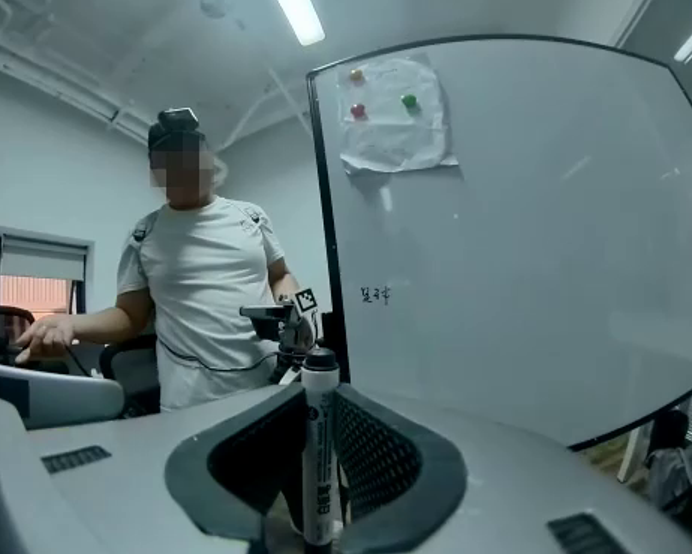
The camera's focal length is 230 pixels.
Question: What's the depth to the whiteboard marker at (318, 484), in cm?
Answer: 9.4 cm

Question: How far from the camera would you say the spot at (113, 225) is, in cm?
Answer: 134.5 cm

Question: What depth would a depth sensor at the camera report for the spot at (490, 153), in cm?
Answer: 33.9 cm

